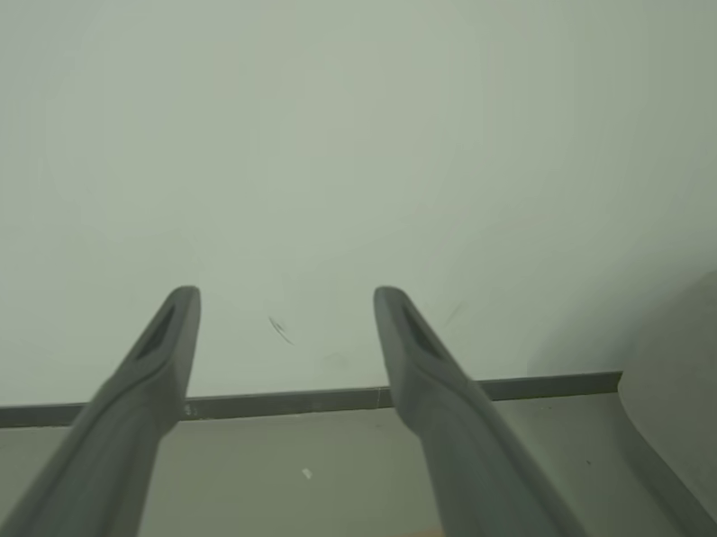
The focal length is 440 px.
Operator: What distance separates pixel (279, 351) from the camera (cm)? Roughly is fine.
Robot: 64cm
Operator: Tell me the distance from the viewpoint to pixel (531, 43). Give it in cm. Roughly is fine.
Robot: 47cm
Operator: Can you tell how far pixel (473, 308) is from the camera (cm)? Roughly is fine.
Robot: 65cm
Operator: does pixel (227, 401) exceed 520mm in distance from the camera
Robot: Yep
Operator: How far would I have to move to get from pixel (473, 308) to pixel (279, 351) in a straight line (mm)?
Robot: 282mm
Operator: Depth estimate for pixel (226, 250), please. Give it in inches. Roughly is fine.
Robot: 21in
